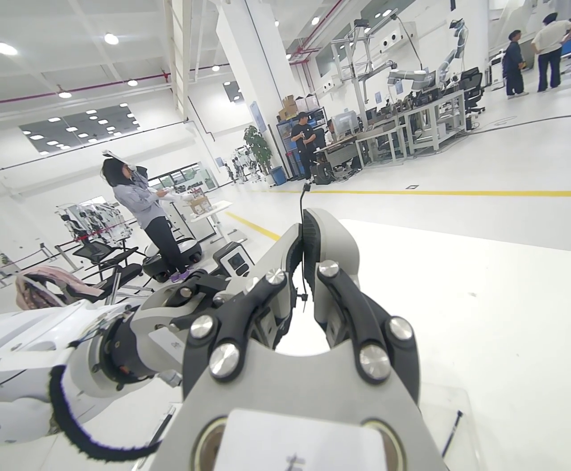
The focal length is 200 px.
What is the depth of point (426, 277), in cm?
42.2
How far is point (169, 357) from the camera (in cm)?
16.4
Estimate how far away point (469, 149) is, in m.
2.964
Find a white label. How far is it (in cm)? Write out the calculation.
Pixel: (258, 440)
Opposite edges: (222, 440), (382, 440)
Apparent size = 382 - 222 = 160 px
Physical size ~ 3.5 cm
Distance from the camera = focal length * physical size / apparent size = 200 * 3.5 / 160 = 4.4 cm
